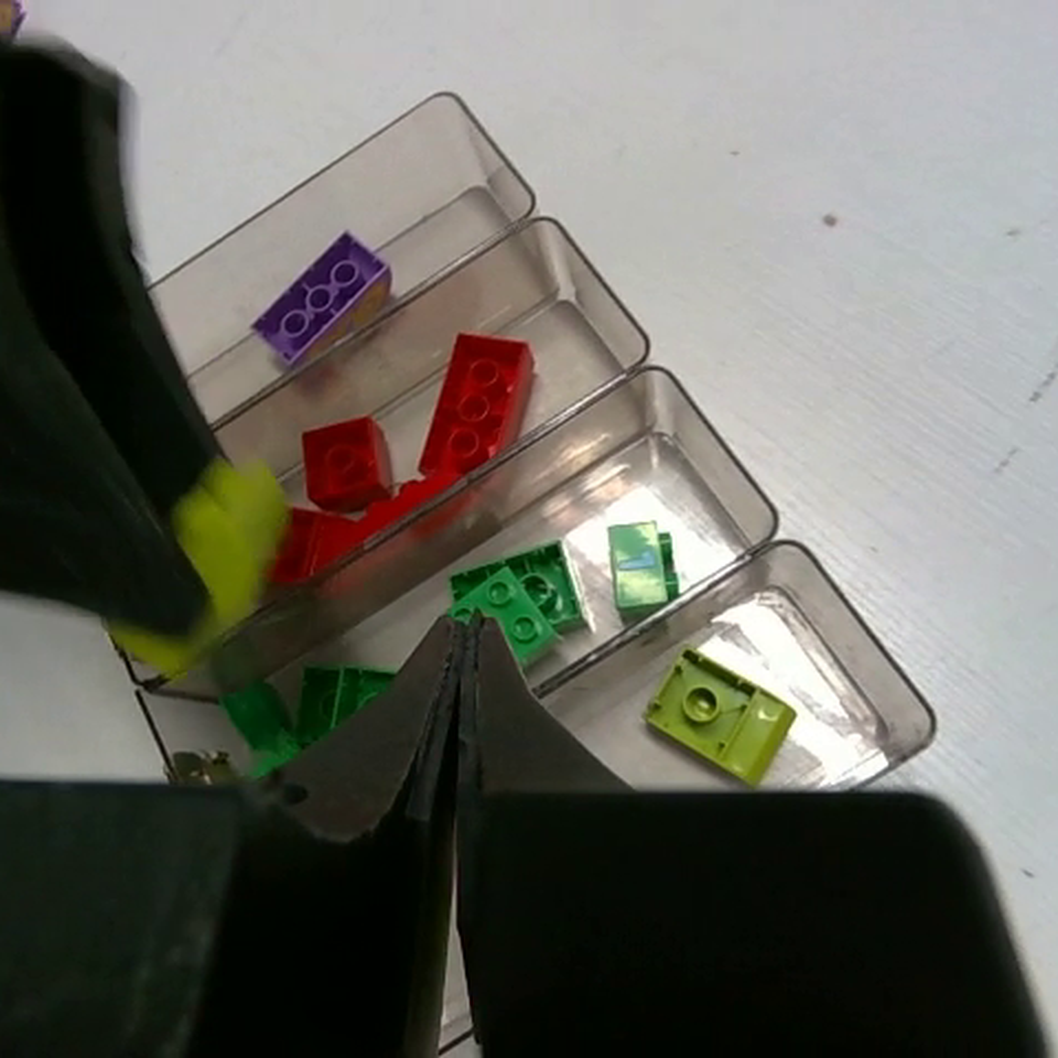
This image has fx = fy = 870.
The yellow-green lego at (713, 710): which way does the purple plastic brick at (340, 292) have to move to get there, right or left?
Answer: Right
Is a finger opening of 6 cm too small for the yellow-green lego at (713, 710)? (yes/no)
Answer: No
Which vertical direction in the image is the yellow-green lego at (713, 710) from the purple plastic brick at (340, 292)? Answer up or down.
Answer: Down
